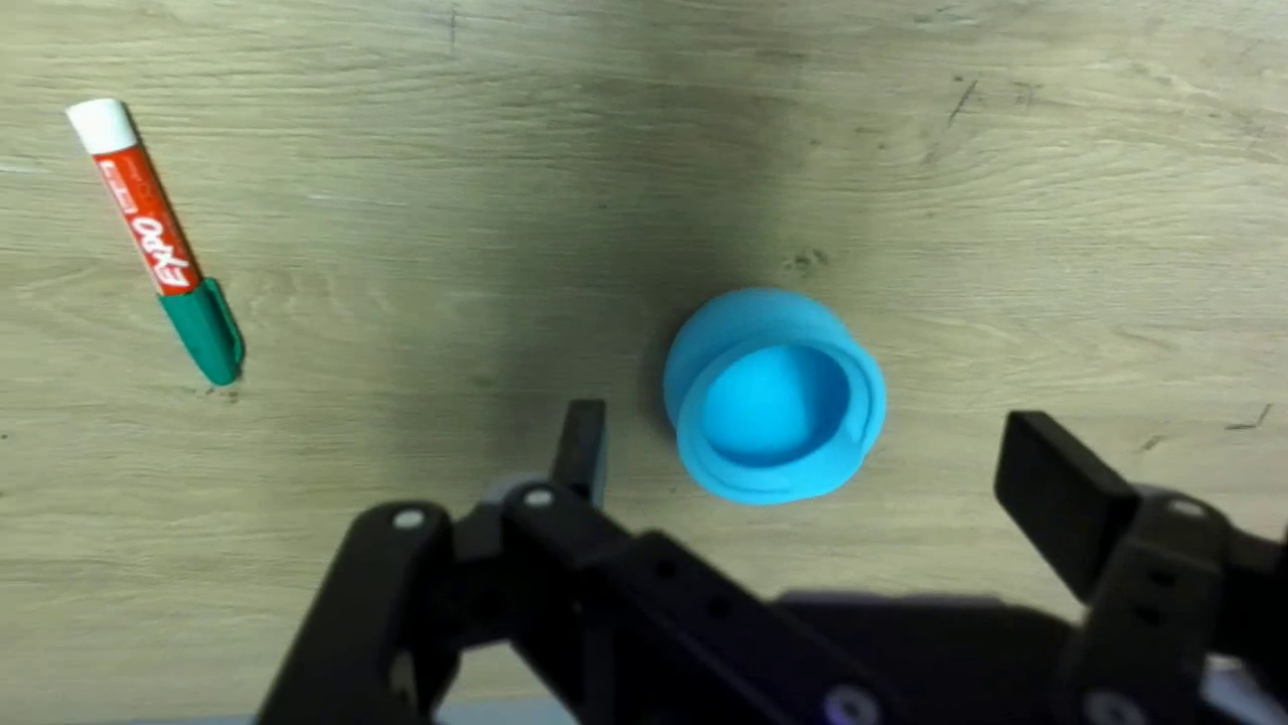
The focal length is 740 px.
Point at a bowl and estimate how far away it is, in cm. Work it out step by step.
Pixel: (771, 478)
Endpoints: (753, 288), (795, 501)
Apparent size = sqrt((795 - 753)^2 + (501 - 288)^2) = 217 px
Real size: about 10.9 cm
Depth = focal length * real size / apparent size = 740 * 10.9 / 217 = 37.2 cm
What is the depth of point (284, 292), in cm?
34.4
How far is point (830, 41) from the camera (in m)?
0.329
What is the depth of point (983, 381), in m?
0.443
